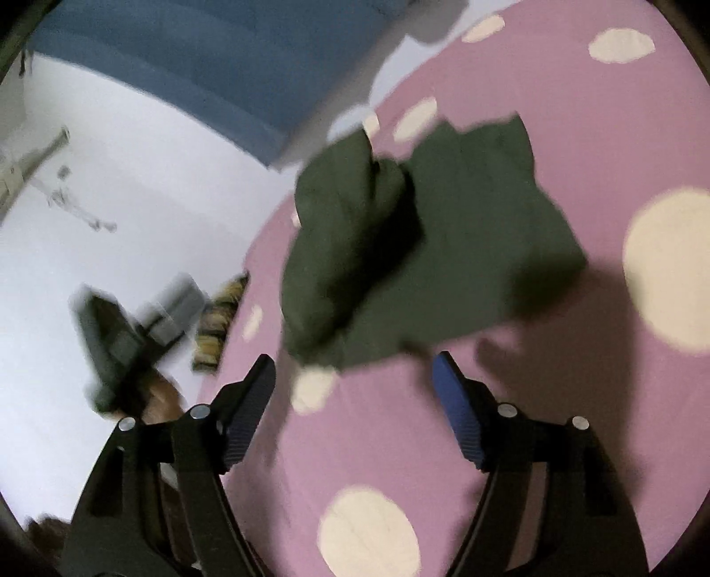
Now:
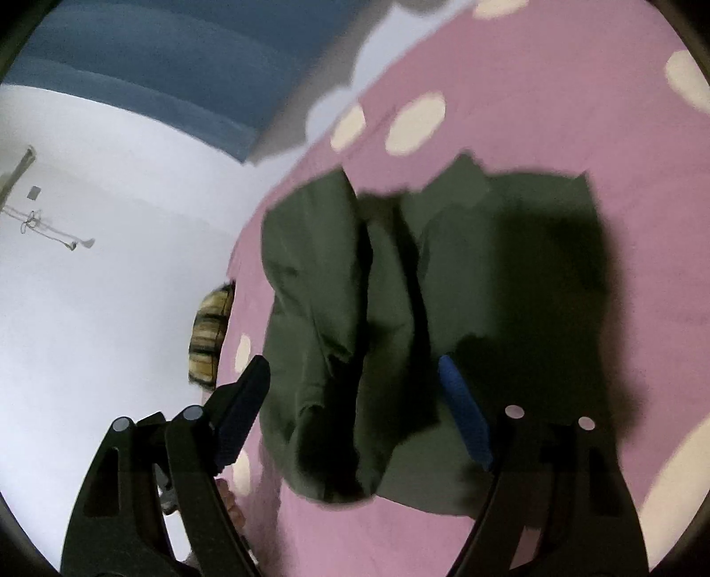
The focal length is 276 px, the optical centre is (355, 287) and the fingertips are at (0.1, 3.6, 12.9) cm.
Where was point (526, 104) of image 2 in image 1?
[491, 92]
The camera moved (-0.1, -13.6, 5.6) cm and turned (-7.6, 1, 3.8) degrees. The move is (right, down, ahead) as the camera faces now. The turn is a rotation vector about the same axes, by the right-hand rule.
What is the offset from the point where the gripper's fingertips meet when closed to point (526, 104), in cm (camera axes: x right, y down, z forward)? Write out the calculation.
In image 1: (491, 92)
Lens distortion: too large to triangulate
Depth ≈ 17.3 cm
Right of the camera ≈ 15.7 cm
Down from the camera ≈ -16.8 cm
Offset = (right, down, depth) - fingertips = (15.7, -16.8, 17.3) - (0.1, 3.6, 12.9) = (15.6, -20.4, 4.4) cm
If I closed now, would that point be between the fingertips? no
